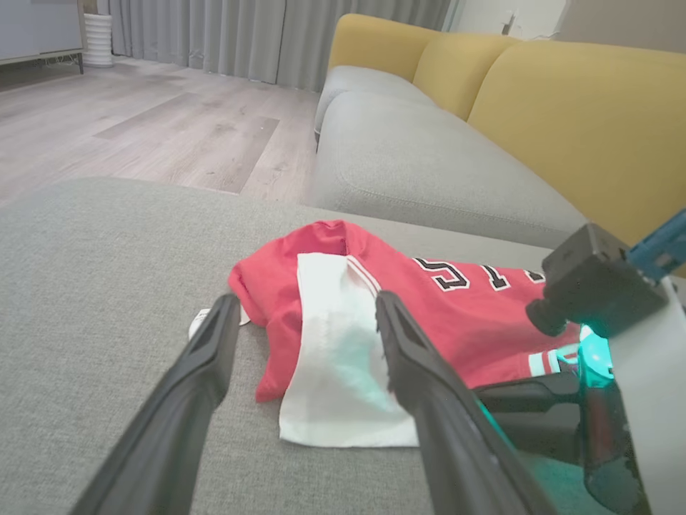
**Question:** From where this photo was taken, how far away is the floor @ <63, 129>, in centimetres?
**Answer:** Somewhere near 143.8 cm.

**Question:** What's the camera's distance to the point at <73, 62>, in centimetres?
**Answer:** 253.7 cm, roughly.

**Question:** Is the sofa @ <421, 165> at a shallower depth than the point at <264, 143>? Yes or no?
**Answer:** yes

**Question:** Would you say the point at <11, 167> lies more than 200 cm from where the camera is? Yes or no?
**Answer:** no

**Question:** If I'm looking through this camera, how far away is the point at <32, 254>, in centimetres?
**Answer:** Around 26.3 cm.

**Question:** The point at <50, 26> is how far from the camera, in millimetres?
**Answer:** 1960 mm or so.

